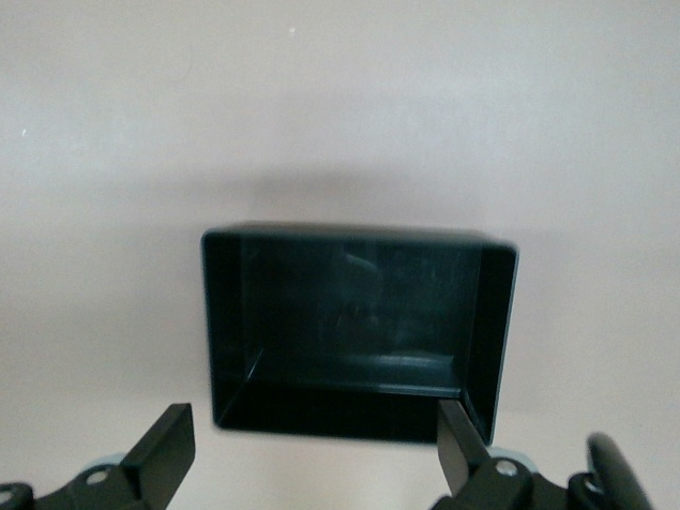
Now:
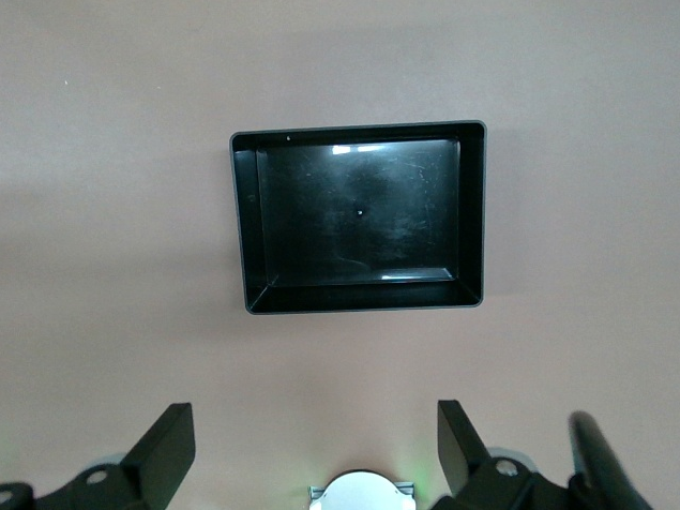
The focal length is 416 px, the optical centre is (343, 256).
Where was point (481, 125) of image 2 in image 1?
[512, 252]
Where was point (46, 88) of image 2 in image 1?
[1, 137]
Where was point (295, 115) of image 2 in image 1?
[288, 192]
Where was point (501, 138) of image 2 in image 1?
[533, 241]
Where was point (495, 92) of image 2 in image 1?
[532, 186]
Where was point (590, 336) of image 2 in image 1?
hidden
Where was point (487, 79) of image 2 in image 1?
[525, 170]
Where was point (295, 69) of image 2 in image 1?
[291, 138]
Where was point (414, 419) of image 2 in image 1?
out of view
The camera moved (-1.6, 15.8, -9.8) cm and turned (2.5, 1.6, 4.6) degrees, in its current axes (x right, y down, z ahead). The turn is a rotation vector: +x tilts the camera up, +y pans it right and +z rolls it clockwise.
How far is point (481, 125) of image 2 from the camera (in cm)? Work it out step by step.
In image 1: (512, 252)
Lens distortion: small
With the camera's turn undone = (512, 252) rotated by (-2.5, -1.6, -4.6) degrees = (498, 257)
Disparity in y = 257 − 125 = 132 px
Pixels from centre = 257 − 256 = 1 px
Depth = (focal length × move down − pixels from centre × move ahead) ÷ disparity = (416 × 15.8 − 1 × (-9.8)) ÷ 132 = (6572.8 − (-9.8)) ÷ 132 = 6582.6 ÷ 132 = 49.9 cm
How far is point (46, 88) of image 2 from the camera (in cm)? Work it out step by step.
In image 1: (1, 137)
Lens distortion: small
With the camera's turn undone = (1, 137) rotated by (-2.5, -1.6, -4.6) degrees = (-23, 182)
Disparity in y = 182 − 88 = 94 px
Pixels from centre = 182 − 256 = -74 px
Depth = (focal length × move down − pixels from centre × move ahead) ÷ disparity = (416 × 15.8 − (-74) × (-9.8)) ÷ 94 = (6572.8 − 725.2) ÷ 94 = 5847.6 ÷ 94 = 62.2 cm
